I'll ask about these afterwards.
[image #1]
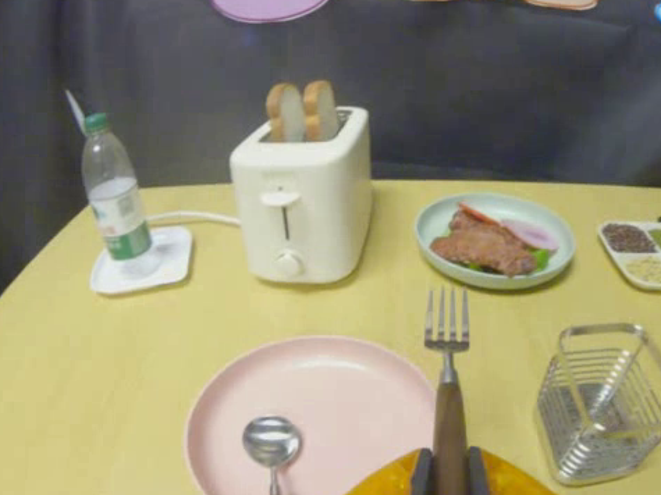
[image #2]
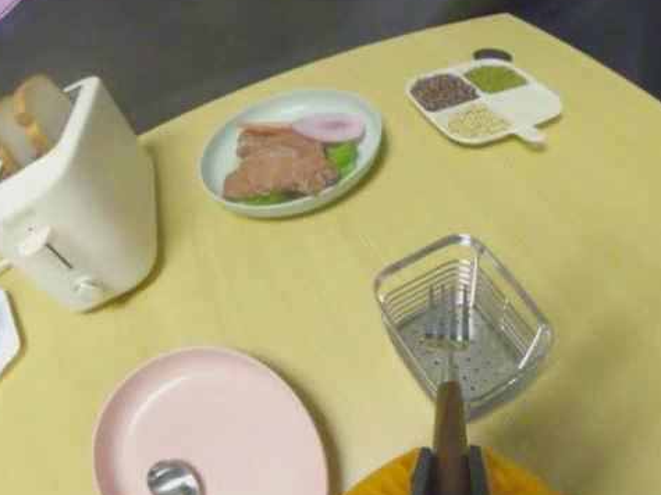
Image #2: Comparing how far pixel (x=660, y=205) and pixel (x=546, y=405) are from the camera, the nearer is pixel (x=546, y=405).
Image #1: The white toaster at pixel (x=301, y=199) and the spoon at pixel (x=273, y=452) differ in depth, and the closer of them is the spoon.
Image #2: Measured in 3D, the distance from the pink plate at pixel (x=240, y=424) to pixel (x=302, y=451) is 5.6 centimeters.
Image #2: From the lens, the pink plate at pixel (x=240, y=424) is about 32.3 centimeters away.
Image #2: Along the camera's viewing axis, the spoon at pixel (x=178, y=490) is 28.9 centimeters out.
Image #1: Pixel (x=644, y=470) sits 24.9 centimeters from the camera.
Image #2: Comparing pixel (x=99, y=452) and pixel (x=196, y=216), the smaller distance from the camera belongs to pixel (x=99, y=452).
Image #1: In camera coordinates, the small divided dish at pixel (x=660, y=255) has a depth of 48.8 centimeters.
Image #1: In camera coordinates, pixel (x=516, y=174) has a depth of 80.6 centimeters.
